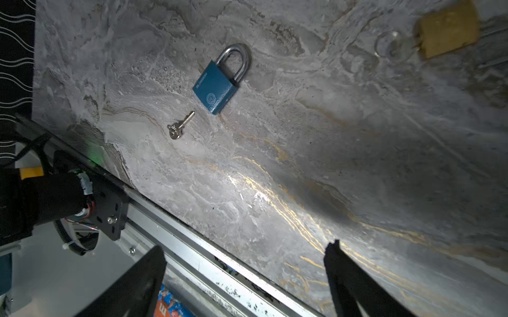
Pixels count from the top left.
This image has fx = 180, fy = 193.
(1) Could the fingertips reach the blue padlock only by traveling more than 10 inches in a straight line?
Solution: No
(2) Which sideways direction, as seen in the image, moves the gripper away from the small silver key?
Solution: right
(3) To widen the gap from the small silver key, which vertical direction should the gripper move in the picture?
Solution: down
